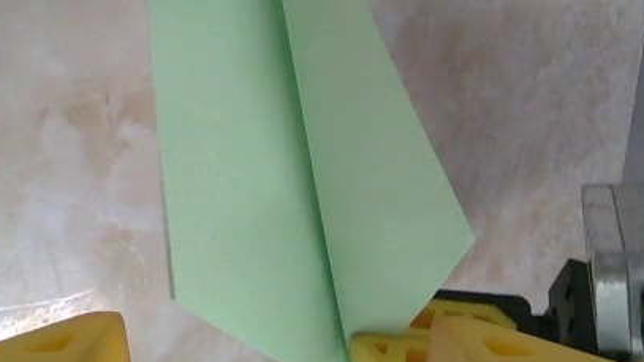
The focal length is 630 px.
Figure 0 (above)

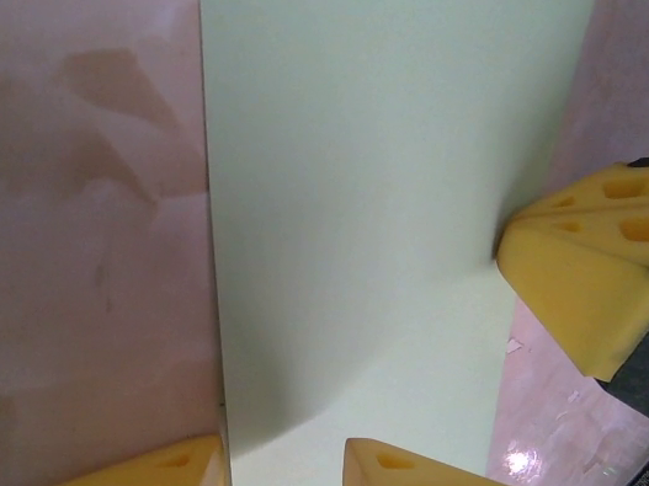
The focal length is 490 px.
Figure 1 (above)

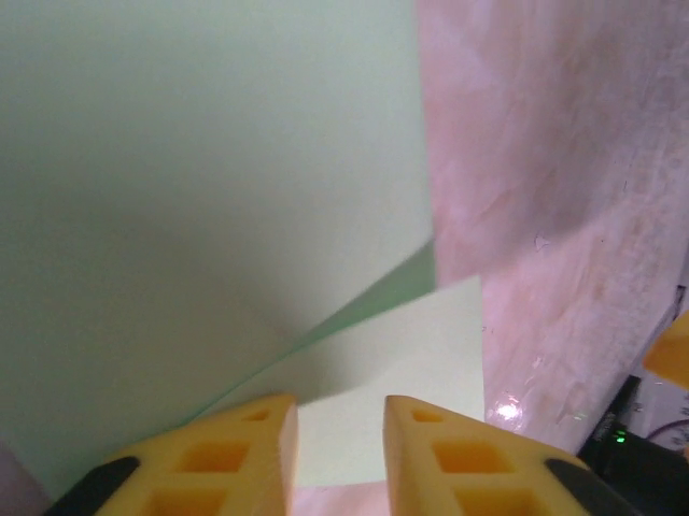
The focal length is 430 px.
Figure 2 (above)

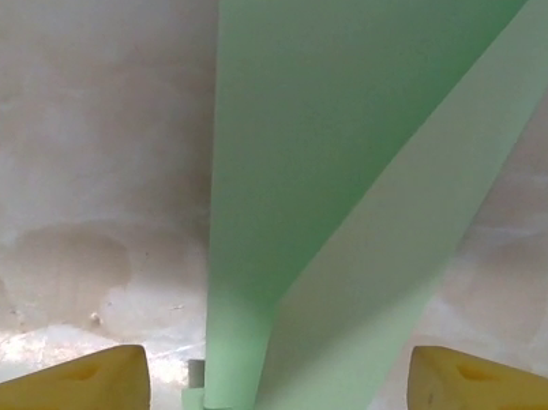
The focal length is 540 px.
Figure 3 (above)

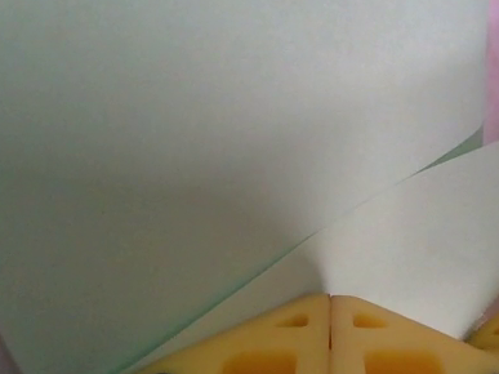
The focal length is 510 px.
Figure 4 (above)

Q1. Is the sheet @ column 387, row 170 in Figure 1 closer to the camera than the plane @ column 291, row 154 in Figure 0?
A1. yes

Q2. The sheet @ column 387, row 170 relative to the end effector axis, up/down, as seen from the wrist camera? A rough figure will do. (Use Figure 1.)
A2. 2 inches up

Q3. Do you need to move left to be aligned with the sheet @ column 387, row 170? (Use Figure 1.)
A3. no

